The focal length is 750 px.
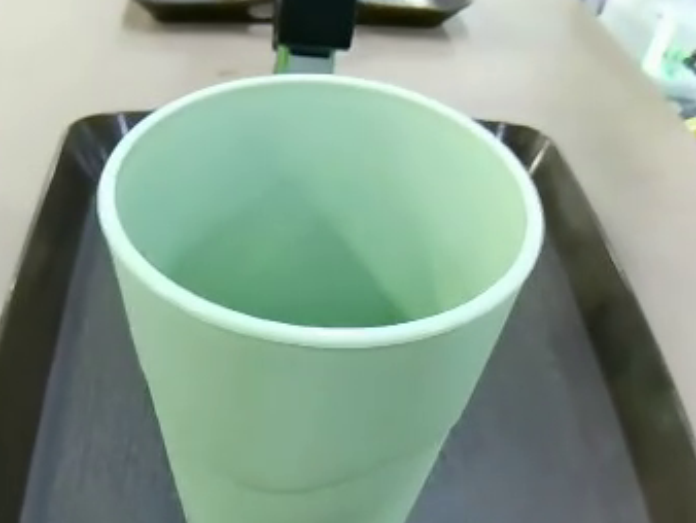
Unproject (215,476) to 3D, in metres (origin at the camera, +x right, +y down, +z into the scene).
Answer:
(-0.029, 0.047, 0.158)

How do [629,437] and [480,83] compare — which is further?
[480,83]

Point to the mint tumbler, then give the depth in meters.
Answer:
(320, 346), 0.116 meters

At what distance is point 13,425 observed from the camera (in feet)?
0.879

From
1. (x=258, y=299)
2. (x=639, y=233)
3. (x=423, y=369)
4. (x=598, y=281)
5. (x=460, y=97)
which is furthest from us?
(x=460, y=97)

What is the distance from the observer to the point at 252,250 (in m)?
0.198

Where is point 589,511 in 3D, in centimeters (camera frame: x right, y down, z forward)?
(10.1, 9.7, 28.2)

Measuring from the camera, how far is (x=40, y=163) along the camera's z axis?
424 mm

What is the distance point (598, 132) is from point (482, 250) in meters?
0.391

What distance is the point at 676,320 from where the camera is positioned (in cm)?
38.1

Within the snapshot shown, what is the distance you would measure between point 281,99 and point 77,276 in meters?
0.215

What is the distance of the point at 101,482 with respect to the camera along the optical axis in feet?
0.875

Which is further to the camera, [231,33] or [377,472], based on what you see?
[231,33]

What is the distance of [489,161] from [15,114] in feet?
1.318

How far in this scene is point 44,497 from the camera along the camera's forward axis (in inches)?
10.14

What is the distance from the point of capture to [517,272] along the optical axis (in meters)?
0.135

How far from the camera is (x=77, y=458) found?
0.897 feet

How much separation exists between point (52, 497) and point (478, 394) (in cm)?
18.3
